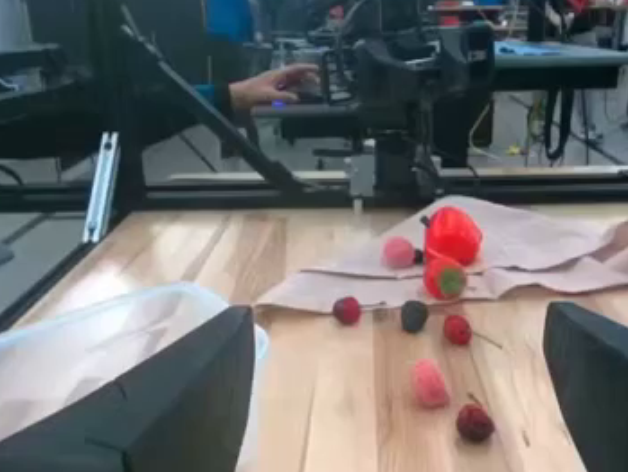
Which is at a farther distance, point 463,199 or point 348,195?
point 348,195

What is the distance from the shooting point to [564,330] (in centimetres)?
9.6

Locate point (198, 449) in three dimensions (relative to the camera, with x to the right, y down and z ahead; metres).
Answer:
(-0.015, 0.028, 0.078)

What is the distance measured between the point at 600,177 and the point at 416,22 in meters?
0.407

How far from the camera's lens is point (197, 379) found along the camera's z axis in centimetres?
7.7

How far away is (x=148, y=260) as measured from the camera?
0.657 m

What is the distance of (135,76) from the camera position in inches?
29.84

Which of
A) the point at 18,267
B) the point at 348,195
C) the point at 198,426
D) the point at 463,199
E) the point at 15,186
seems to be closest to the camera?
the point at 198,426

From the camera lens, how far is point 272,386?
431 millimetres

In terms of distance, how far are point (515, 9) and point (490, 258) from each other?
2.205ft

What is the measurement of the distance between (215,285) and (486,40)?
37.9 cm

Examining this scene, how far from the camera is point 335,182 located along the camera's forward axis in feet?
2.696

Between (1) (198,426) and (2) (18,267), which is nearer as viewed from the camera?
(1) (198,426)

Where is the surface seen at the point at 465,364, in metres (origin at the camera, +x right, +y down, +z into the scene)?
(0.117, 0.099, 0.444)

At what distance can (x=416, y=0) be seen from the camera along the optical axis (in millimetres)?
585

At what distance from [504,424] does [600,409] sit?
12.69 inches

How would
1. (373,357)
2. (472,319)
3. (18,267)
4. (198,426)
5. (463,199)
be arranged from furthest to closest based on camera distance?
(463,199), (18,267), (472,319), (373,357), (198,426)

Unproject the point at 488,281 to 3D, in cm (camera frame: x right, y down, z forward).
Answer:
(17.0, 4.4, 55.6)

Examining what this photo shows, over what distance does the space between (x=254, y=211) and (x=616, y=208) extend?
482 mm

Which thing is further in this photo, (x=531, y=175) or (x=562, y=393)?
(x=531, y=175)

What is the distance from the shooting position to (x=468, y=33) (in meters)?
0.582

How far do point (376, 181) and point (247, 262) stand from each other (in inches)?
9.44

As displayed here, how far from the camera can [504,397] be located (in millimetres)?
405
